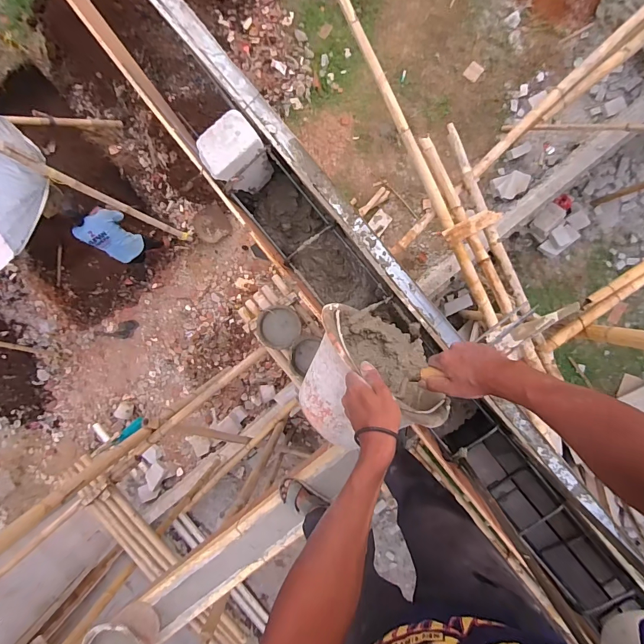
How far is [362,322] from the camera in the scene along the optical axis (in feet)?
2.302

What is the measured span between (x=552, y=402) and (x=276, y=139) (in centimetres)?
63.4

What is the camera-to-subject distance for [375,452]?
1.415ft

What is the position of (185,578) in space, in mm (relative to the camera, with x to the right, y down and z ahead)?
(-526, 990, 1410)

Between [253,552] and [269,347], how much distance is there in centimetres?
114.3

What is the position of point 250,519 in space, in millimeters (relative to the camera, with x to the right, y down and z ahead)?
(-265, 738, 1371)

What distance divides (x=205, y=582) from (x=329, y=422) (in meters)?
1.248

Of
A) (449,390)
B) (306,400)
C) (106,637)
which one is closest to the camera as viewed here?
(449,390)

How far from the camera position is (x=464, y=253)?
222.2cm

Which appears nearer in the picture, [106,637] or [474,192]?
[106,637]

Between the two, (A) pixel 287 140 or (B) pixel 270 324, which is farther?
(B) pixel 270 324

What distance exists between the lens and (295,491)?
1285mm

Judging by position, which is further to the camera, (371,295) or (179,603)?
(179,603)

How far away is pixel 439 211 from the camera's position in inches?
87.69

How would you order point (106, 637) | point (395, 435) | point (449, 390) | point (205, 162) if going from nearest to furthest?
1. point (395, 435)
2. point (449, 390)
3. point (205, 162)
4. point (106, 637)

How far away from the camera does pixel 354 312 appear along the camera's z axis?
0.701 meters

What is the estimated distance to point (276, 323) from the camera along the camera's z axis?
221.9 centimetres

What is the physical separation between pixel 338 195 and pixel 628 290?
8.013 feet

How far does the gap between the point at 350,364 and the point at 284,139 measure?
464mm

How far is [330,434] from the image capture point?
0.617m

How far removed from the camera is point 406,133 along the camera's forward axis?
7.124ft

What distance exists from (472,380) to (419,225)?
189.7cm

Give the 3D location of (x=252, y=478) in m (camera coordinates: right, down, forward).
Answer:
(-0.484, 1.100, 2.580)
